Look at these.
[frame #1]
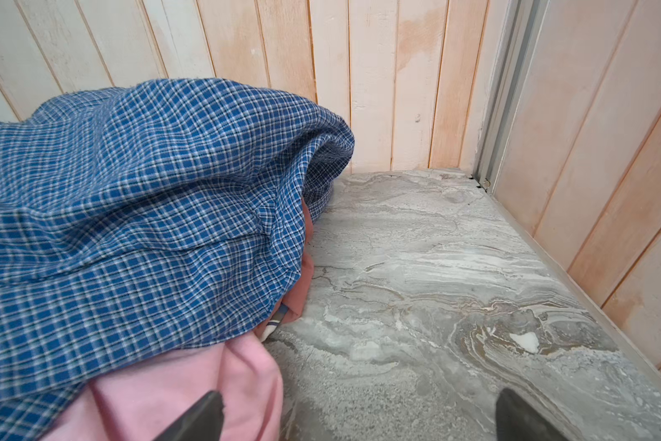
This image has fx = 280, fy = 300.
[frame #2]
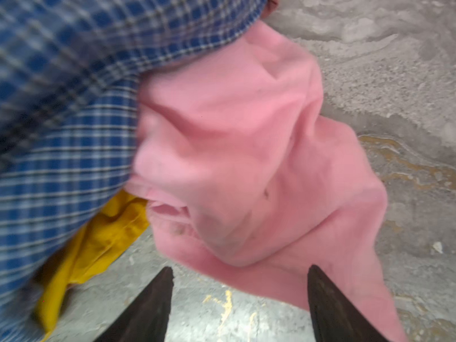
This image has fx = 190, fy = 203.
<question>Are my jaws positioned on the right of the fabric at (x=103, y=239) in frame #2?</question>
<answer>yes</answer>
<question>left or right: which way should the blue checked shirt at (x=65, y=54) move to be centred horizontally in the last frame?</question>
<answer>right</answer>
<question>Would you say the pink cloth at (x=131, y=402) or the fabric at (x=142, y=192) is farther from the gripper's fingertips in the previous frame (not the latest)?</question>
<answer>the fabric</answer>
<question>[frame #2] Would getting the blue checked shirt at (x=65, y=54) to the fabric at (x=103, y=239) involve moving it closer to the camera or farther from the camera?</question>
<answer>farther</answer>
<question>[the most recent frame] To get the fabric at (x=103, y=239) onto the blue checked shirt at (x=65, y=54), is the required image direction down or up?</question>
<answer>up</answer>
